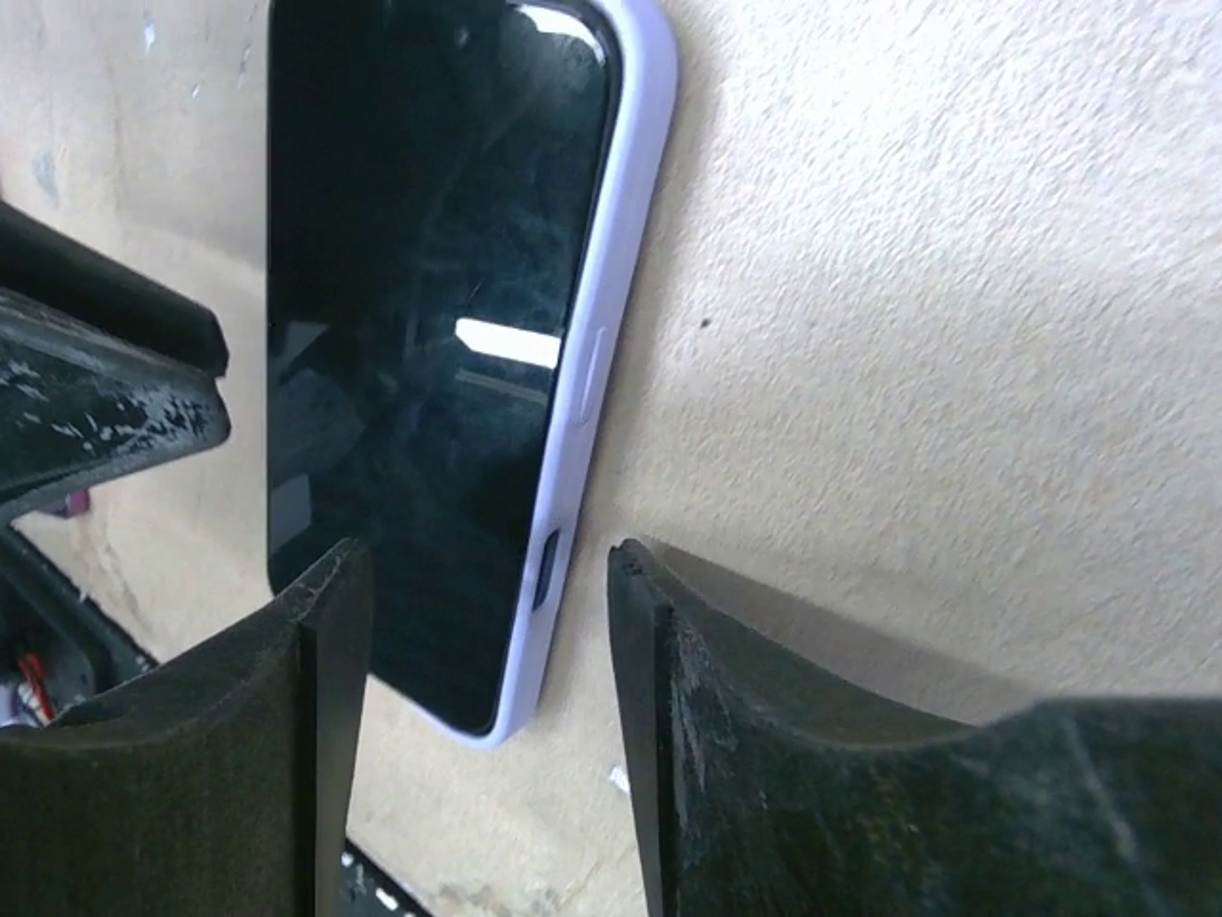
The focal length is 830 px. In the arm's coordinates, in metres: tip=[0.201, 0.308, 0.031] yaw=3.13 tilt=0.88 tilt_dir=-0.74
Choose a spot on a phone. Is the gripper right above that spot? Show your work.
Phone: at (468, 113)
Where the gripper would land: (524, 539)
Error right in the image ≈ -0.008 m
Error up in the image ≈ 0.074 m
Image right, in the arm's axes = (cos(yaw), sin(yaw)) = (cos(3.13), sin(3.13)) = (-1.000, 0.012)
Image up, in the arm's axes = (-sin(yaw), cos(yaw)) = (-0.012, -1.000)
Move = error right × image right + error up × image up = -0.008 × (-1.000, 0.012) + 0.074 × (-0.012, -1.000) = (0.007, -0.074) m
New position = tip + move = (0.201, 0.308) + (0.007, -0.074) = (0.208, 0.234) m
Length of the move = √(0.007² + (-0.074)²) = 0.074 m
Lined up (within 0.02 m)? 0.074 ≥ 0.02, so no
